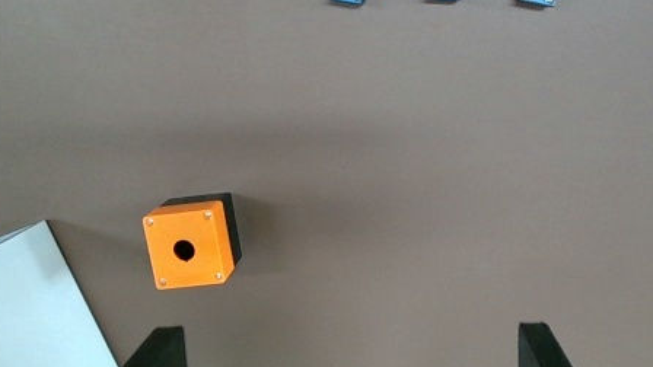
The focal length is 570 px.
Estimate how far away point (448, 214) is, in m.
0.615
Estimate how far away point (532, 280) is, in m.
0.626
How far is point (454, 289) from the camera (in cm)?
62.9
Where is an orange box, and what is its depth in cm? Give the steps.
Location: (193, 243)
Edges: (148, 248), (236, 235)
Size in the image = √((236 - 148)² + (248 - 235)²) = 89 px
Actual size ≈ 8.6 cm
Depth = focal length × actual size / size in the image = 570 × 8.6 / 89 = 55.1 cm
